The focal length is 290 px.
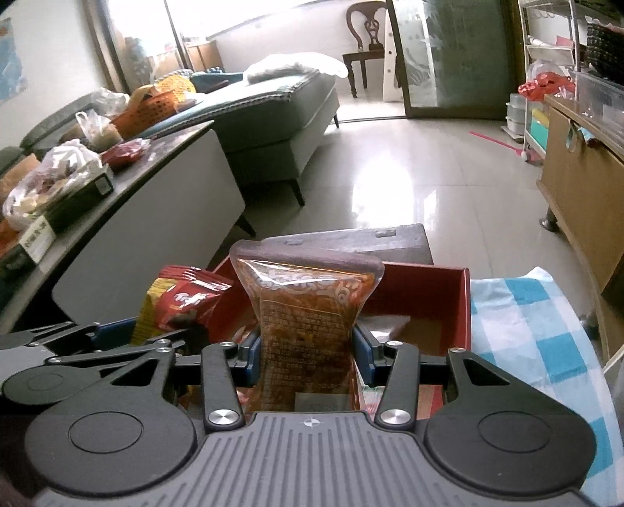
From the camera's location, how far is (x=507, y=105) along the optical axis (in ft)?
3.446

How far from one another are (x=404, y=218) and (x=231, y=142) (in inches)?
22.84

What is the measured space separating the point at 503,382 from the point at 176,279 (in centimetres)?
19.7

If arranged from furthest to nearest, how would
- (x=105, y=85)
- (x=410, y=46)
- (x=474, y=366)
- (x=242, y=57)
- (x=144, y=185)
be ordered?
1. (x=242, y=57)
2. (x=105, y=85)
3. (x=410, y=46)
4. (x=144, y=185)
5. (x=474, y=366)

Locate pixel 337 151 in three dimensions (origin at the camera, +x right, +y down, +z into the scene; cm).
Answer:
(12.1, -54.1, 131.3)

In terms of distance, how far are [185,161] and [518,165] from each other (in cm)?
119.7

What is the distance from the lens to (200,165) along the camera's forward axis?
0.653 metres

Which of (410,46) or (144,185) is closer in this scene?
(144,185)

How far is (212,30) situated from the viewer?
7.307 feet

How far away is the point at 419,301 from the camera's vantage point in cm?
29.2

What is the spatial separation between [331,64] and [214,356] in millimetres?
1298

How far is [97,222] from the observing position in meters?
0.395

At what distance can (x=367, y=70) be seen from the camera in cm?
223.3

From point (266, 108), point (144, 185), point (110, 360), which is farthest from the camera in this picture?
point (266, 108)

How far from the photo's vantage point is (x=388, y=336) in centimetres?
26.1

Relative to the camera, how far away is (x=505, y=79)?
1146 mm

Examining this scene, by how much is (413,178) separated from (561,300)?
0.824 meters

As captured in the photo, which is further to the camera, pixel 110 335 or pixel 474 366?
pixel 110 335

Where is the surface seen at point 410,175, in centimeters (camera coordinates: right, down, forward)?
(36.8, -33.6, 101.3)

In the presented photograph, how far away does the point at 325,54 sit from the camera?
2249mm

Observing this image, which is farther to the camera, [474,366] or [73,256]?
[73,256]

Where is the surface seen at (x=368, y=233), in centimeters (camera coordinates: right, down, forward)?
(8.8, -4.9, 44.6)

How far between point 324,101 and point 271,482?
1.273m
